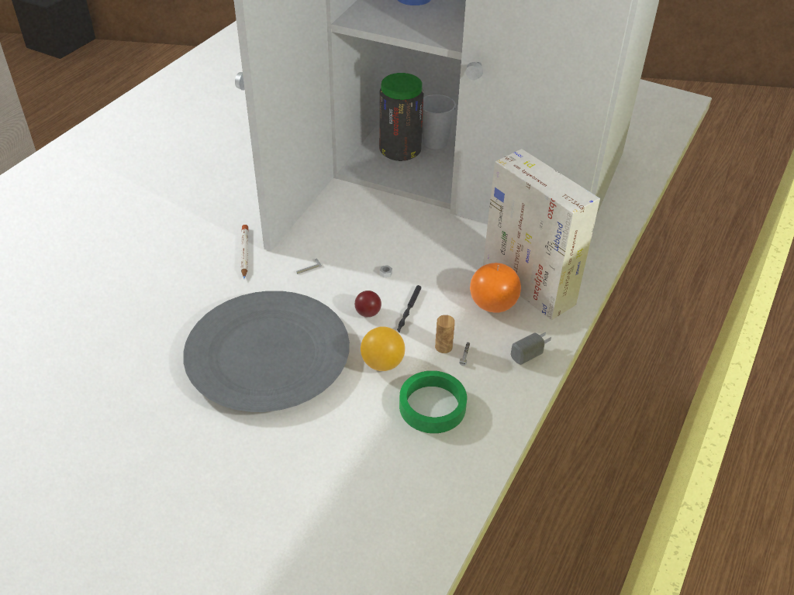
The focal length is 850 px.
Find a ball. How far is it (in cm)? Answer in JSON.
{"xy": [382, 349], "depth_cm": 122.5}
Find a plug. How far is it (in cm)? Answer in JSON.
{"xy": [528, 348], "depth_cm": 126.5}
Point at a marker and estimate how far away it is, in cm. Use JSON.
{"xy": [244, 250], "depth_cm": 144.8}
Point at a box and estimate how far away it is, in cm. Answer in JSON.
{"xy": [540, 230], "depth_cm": 127.9}
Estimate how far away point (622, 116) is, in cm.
146.0
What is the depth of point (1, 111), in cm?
252.4
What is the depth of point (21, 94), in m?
3.614
